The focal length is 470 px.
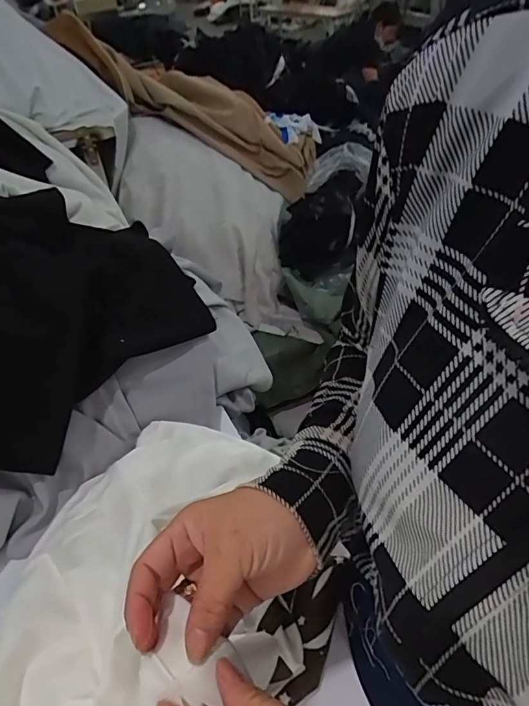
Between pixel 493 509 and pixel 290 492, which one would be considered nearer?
pixel 493 509

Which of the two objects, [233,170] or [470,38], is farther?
[233,170]

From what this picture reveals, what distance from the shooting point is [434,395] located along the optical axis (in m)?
0.230

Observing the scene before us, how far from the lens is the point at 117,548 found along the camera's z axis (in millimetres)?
411

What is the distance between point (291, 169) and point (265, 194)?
0.150m

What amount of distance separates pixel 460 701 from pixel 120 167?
4.625 ft

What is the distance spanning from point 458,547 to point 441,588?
20mm

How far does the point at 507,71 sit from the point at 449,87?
0.97 inches

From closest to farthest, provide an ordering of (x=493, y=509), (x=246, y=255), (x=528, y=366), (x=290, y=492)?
(x=528, y=366), (x=493, y=509), (x=290, y=492), (x=246, y=255)

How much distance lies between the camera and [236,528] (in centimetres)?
25.4

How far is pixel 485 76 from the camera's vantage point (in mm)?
214

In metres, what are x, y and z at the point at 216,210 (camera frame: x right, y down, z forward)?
(-0.143, -0.416, 1.385)

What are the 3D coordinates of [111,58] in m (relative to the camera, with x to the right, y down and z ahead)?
(-0.447, -0.855, 1.379)

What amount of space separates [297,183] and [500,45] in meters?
1.426

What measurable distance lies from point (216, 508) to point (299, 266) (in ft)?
3.993

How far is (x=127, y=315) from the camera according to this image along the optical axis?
0.554m

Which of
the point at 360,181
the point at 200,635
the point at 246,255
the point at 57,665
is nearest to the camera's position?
the point at 200,635

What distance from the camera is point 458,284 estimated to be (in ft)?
0.732

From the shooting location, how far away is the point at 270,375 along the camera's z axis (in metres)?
0.677

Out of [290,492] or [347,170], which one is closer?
[290,492]

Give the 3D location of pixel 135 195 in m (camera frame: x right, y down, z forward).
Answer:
(-0.363, -0.442, 1.324)

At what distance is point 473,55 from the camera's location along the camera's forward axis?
21.8 centimetres

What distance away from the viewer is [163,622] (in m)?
0.261
